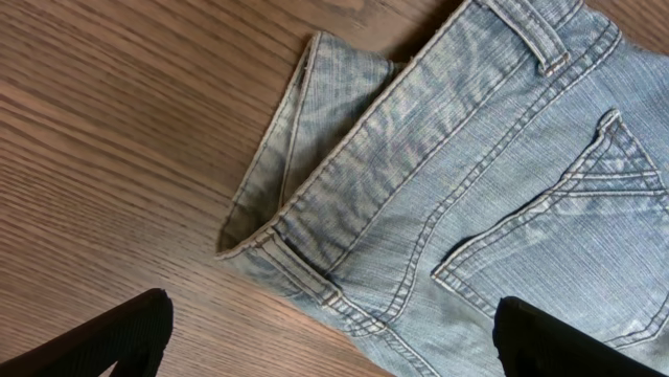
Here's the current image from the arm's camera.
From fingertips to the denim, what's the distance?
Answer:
13.5 centimetres
